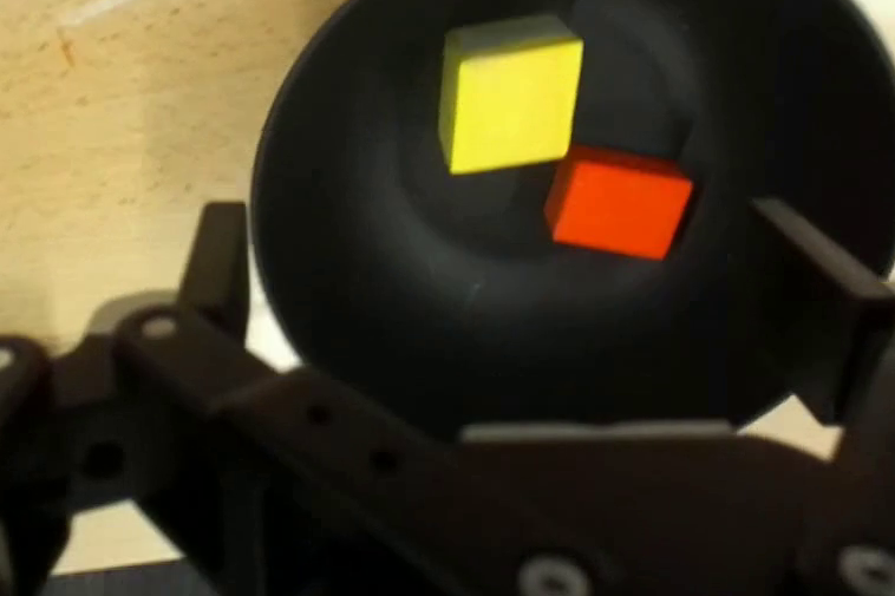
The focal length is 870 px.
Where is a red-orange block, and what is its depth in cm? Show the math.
Pixel: (618, 213)
Edge pixels: (551, 190), (684, 216)
Apparent size = sqrt((684 - 551)^2 + (216 - 190)^2) = 136 px
Real size: about 4.2 cm
Distance from the camera = focal length * real size / apparent size = 870 * 4.2 / 136 = 26.9 cm
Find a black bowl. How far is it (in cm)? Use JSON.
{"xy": [351, 256], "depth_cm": 27.9}
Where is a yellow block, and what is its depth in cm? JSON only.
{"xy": [515, 102], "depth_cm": 23.5}
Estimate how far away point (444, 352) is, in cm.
28.8
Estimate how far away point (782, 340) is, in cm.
14.2
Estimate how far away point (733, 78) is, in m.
0.260
